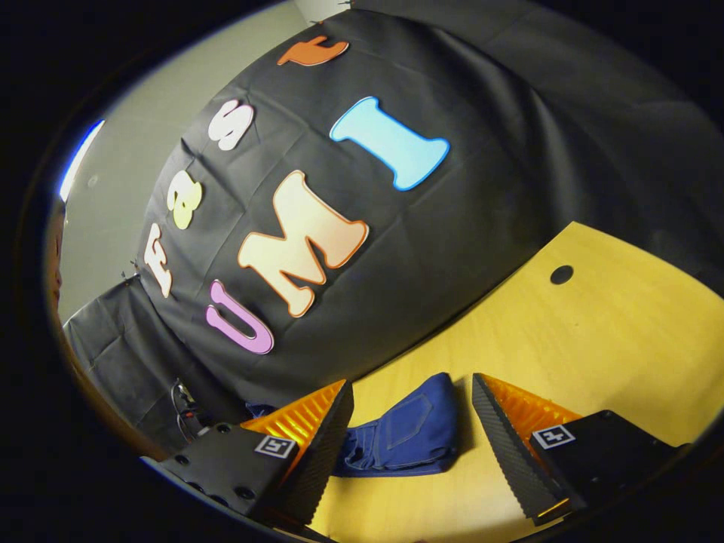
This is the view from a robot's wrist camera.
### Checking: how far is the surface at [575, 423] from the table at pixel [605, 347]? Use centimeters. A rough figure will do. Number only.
28

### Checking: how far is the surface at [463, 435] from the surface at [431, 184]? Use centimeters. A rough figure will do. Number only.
57

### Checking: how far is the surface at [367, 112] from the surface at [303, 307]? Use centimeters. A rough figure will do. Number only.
61

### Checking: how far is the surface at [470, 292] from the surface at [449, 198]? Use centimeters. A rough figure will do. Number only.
27

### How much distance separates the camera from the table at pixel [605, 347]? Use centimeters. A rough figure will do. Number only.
19

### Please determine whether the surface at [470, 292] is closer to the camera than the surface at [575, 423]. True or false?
False.

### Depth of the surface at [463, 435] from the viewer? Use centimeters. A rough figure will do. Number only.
28

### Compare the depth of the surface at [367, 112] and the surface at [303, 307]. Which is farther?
surface at [303, 307]

